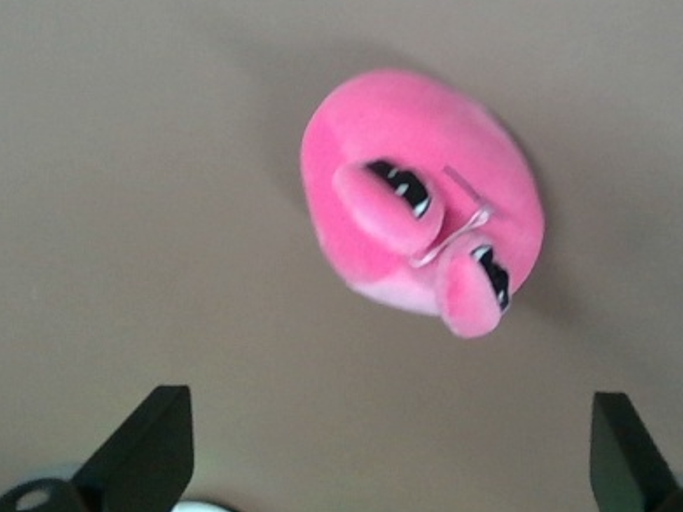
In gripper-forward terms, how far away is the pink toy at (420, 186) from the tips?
About 0.216 meters

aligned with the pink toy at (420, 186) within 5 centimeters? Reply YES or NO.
YES

